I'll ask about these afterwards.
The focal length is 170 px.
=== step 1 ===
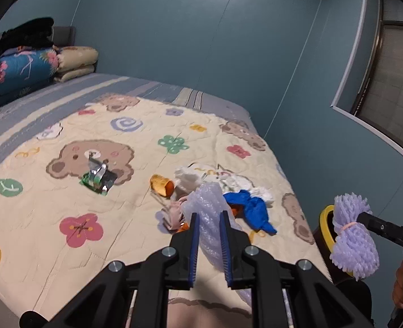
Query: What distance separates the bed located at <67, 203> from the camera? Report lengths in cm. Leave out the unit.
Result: 25.0
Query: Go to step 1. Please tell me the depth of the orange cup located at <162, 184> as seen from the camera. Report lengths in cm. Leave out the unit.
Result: 36.0
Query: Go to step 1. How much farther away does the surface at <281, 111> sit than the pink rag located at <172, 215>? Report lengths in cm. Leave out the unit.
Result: 128.5
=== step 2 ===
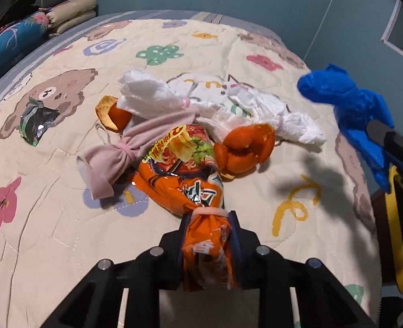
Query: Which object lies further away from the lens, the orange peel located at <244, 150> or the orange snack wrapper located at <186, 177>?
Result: orange peel
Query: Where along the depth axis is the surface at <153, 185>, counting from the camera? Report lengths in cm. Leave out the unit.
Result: 12.9
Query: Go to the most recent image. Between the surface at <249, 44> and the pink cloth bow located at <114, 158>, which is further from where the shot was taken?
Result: surface at <249, 44>
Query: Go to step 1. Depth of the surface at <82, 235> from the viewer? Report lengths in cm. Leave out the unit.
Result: 21.1
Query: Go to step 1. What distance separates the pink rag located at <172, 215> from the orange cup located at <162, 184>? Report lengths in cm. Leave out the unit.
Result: 9.9
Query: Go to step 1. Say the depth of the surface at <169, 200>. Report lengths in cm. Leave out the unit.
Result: 35.2
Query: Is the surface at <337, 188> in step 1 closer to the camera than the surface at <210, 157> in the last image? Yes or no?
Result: no
